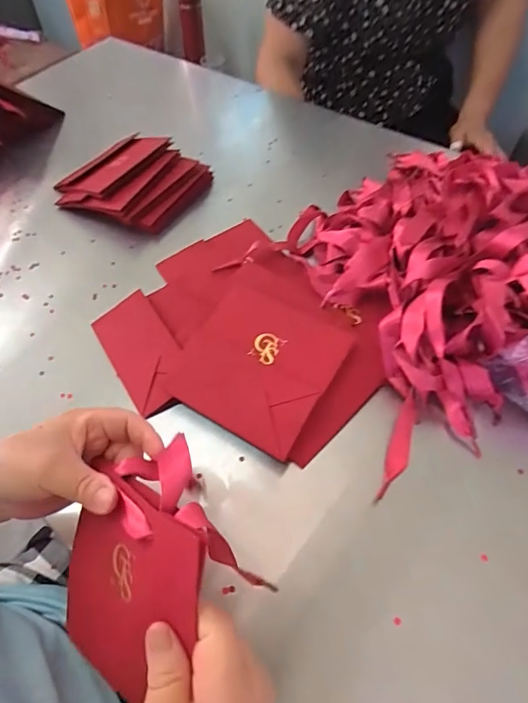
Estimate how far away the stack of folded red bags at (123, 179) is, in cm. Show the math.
Edges: (54, 186), (211, 186)
True size ≈ 22.4 cm
Apparent size = 211 - 54 = 157 px
Focal length ≈ 430 px
Distance from the camera = focal length * true size / apparent size = 430 * 22.4 / 157 = 61.4 cm
